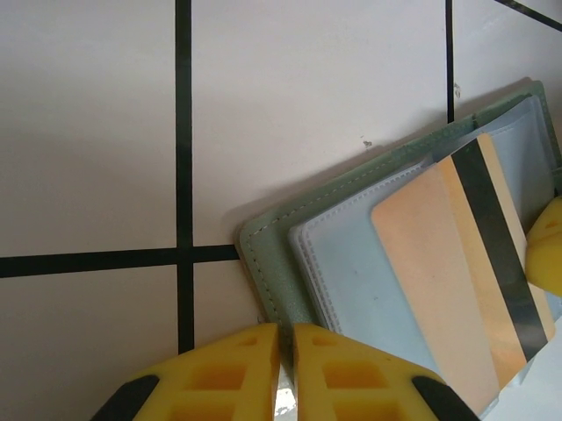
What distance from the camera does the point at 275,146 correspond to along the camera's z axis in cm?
9.5

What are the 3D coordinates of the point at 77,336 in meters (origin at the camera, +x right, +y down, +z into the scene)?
(-0.043, 0.026, 0.073)

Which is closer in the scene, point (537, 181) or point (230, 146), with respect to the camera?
point (230, 146)

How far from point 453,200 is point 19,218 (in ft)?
0.387

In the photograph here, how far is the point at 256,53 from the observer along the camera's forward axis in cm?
9.3

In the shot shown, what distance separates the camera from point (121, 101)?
77 millimetres

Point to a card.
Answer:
(430, 281)

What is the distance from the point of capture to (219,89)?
0.288 feet

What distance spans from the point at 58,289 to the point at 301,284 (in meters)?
0.056

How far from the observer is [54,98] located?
0.234 ft

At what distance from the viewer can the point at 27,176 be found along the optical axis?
0.069 m

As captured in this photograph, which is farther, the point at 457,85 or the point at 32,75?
the point at 457,85

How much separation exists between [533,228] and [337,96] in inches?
3.74

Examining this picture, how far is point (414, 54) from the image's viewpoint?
12.2 centimetres

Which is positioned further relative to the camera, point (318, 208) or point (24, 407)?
point (318, 208)

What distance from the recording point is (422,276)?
10.7cm

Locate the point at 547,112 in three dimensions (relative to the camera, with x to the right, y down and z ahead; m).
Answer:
(0.124, -0.046, 0.159)

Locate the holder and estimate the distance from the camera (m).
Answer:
[272, 263], 0.089 m

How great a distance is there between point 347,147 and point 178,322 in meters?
0.069
